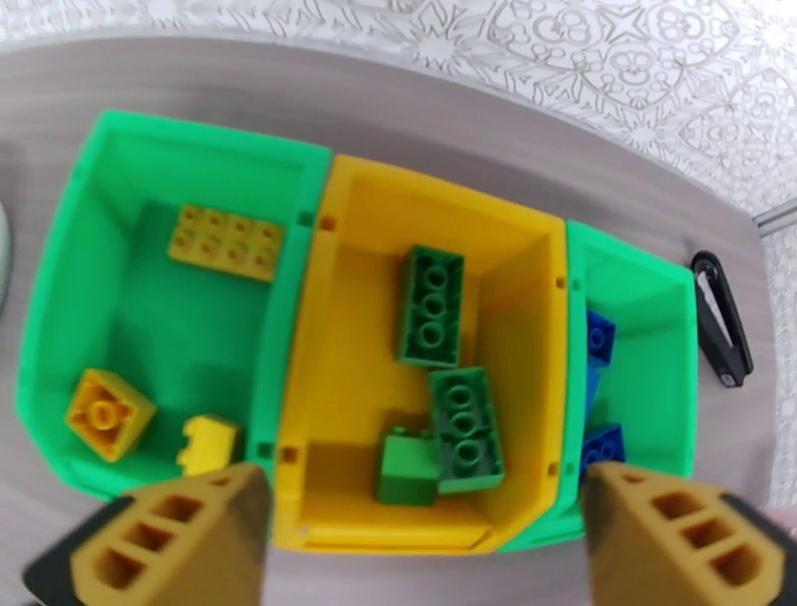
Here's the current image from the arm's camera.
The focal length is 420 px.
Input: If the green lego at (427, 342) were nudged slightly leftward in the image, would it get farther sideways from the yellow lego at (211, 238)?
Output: No.
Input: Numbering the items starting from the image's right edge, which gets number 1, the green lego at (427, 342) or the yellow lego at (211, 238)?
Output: The green lego.
